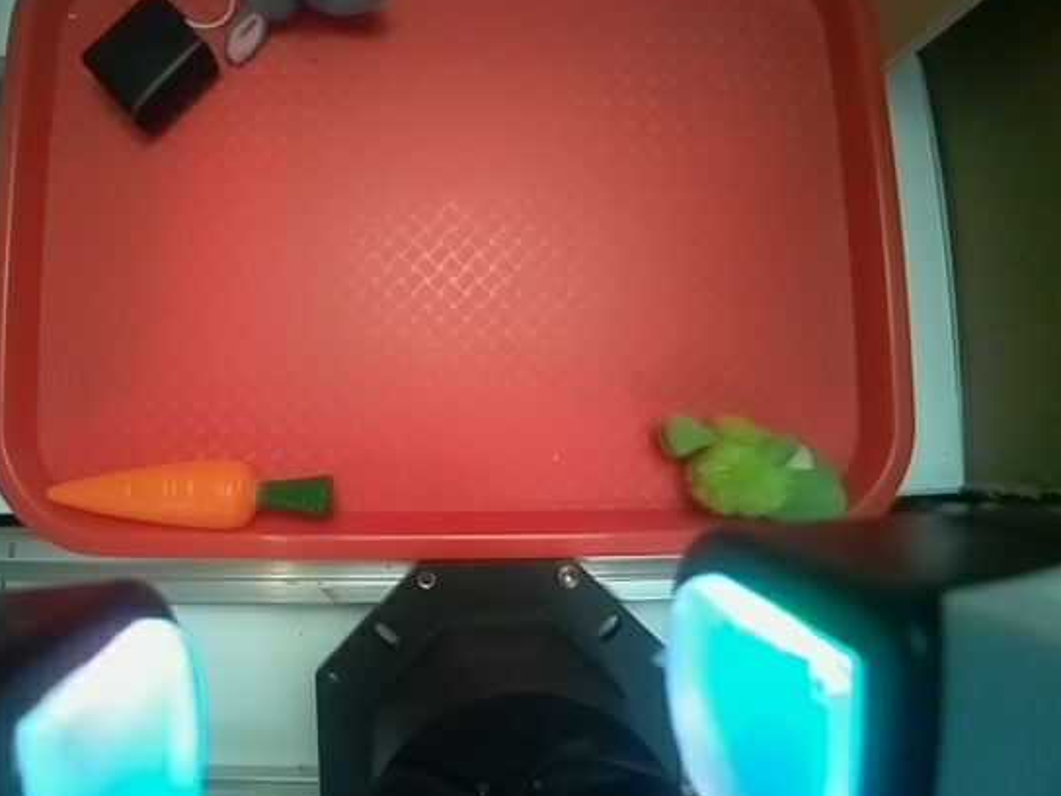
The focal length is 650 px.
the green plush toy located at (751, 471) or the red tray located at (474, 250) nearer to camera the green plush toy
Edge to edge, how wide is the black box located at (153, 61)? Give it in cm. 4.7 centimeters
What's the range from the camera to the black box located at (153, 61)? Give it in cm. 27.0 centimeters
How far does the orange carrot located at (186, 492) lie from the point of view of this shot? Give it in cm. 26.2 centimeters
